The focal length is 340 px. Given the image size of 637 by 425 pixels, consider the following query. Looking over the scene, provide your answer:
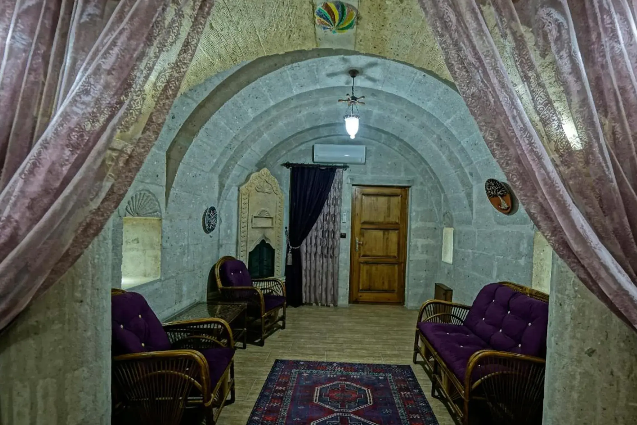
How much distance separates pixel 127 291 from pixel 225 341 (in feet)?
3.19

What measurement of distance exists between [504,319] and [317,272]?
3.86 m

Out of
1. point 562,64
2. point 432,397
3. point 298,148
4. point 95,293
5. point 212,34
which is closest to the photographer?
point 562,64

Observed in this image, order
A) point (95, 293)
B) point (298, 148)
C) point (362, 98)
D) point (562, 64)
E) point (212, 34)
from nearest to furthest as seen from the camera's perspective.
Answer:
point (562, 64) → point (95, 293) → point (212, 34) → point (362, 98) → point (298, 148)

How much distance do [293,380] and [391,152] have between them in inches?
172

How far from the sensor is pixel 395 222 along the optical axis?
6626 mm

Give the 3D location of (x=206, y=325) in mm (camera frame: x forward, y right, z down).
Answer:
(3791, -1192, 1201)

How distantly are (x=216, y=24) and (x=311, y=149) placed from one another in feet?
14.7

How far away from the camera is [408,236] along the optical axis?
6.54 metres

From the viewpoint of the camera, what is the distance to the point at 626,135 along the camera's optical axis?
1.15 meters

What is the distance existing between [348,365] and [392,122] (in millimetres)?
3437

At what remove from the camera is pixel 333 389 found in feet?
11.0

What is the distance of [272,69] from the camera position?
11.9 feet

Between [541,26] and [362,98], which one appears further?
[362,98]

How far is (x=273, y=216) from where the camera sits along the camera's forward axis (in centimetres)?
627

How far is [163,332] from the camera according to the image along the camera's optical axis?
113 inches

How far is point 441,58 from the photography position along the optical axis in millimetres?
2314

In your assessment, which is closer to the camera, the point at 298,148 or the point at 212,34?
the point at 212,34

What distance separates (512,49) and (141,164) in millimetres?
1458

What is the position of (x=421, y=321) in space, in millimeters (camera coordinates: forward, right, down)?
(3975, 1192, 1242)

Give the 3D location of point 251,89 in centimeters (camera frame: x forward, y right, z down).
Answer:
(382, -75, -140)

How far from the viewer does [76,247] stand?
1.27 metres

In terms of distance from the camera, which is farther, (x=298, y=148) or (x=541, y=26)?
(x=298, y=148)
